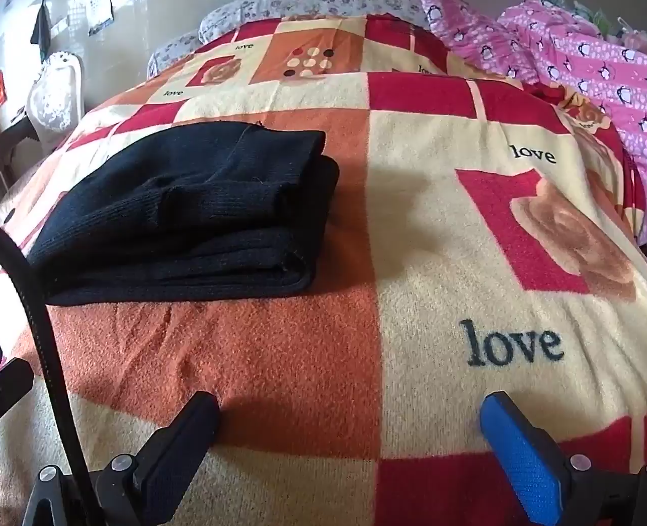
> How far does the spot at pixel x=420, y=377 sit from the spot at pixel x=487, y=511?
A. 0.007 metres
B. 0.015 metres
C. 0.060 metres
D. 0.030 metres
C
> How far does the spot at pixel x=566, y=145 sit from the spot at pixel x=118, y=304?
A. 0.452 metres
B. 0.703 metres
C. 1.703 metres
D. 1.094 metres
A
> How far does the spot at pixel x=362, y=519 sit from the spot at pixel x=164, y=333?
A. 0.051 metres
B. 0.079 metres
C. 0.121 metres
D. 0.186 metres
C
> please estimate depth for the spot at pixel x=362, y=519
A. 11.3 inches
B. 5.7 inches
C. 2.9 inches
C
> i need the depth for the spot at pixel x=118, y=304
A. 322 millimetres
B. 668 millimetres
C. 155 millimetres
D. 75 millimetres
C
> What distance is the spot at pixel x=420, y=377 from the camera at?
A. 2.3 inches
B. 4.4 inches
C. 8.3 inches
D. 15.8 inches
B
